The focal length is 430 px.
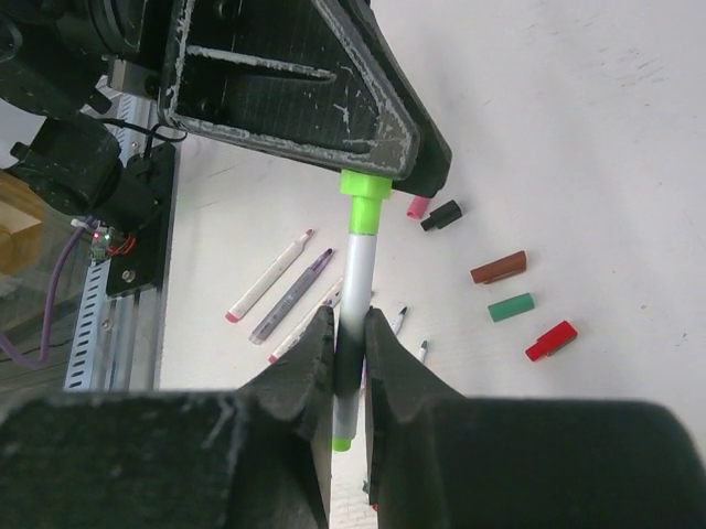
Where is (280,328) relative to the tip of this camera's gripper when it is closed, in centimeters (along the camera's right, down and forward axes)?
(-6.2, 3.5, 22.2)

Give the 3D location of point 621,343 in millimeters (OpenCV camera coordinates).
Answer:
(174, 49, 277)

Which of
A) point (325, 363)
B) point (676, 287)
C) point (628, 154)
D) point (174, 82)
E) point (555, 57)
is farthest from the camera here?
point (555, 57)

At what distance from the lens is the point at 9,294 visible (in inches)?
21.70

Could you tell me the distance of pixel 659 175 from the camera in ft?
1.02

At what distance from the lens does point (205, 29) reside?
13.1 centimetres

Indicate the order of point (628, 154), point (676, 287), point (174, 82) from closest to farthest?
point (174, 82) → point (676, 287) → point (628, 154)

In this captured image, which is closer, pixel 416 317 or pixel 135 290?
pixel 416 317

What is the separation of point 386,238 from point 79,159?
0.29 metres

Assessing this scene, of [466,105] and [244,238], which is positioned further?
[244,238]

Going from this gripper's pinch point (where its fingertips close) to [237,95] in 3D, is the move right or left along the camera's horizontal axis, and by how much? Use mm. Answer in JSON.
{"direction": "left", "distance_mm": 36}

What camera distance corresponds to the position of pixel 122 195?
17.46 inches

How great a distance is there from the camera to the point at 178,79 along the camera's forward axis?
0.13 m

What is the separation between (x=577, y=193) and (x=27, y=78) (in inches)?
14.06

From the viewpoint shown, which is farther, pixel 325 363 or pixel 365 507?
pixel 365 507

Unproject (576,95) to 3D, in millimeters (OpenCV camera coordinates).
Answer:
(189, -147, 362)

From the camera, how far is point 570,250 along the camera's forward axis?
0.31 meters

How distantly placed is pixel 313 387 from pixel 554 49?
1.391ft

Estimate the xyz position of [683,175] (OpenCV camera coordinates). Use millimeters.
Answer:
(236, -66, 305)

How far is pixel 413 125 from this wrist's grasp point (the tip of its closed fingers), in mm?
69

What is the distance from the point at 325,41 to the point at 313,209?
294 mm

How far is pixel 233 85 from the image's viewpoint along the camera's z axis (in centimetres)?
13.8

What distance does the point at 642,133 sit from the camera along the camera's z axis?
328 mm

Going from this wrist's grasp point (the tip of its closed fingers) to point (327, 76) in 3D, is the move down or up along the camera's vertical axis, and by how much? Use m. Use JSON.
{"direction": "up", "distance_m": 0.071}

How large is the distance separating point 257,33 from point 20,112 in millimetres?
331

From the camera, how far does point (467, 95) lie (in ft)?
1.32

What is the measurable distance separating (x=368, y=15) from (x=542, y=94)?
285 millimetres
